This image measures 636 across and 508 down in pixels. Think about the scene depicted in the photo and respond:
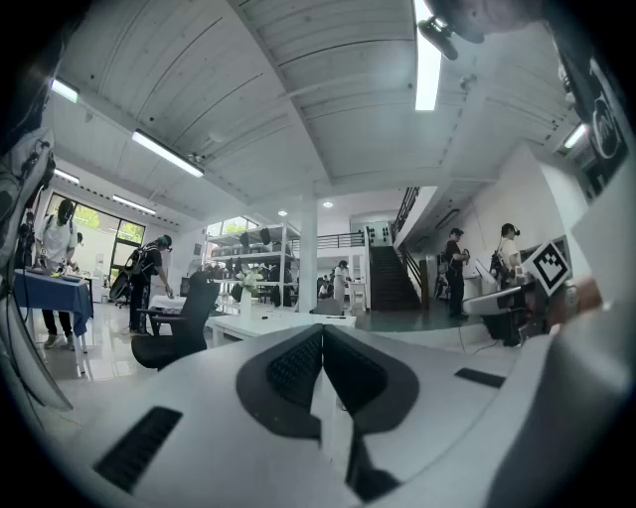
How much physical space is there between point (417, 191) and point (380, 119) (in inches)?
117.68

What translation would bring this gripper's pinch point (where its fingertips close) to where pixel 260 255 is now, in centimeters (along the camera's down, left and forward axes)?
(-1.9, 88.0, 199.1)

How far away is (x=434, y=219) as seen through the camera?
12.751ft

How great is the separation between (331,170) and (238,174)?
1.660 m

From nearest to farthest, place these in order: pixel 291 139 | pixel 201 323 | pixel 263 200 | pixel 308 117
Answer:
pixel 201 323
pixel 308 117
pixel 291 139
pixel 263 200

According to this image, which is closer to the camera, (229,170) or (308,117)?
(308,117)

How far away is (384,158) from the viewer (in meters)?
2.049

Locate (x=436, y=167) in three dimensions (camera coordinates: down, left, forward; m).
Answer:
(-1.529, -2.055, 2.046)

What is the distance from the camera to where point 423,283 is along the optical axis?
3428mm

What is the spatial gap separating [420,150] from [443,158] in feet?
1.654

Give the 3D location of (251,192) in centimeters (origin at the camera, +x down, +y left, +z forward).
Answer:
(-129.7, 147.4, 293.0)

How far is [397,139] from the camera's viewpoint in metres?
1.666

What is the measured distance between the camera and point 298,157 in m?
2.085

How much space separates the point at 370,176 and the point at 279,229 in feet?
5.883

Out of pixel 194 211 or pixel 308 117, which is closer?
pixel 308 117

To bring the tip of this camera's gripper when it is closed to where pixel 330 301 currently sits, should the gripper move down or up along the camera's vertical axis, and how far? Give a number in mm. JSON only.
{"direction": "down", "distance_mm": 712}

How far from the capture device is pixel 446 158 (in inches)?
67.93

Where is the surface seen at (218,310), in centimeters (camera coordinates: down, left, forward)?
(131.5, 235.8, 294.0)

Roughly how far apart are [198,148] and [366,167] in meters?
2.699

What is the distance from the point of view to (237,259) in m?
2.224

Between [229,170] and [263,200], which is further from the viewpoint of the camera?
[263,200]

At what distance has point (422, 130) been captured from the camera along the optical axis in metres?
1.435

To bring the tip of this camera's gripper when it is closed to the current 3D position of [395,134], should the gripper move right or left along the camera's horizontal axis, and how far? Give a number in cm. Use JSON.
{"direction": "right", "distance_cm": 99.7}

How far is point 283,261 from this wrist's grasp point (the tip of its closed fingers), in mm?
1955

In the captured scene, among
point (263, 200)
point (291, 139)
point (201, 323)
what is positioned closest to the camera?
point (201, 323)

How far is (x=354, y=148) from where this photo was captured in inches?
75.23

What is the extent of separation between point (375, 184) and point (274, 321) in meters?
2.494
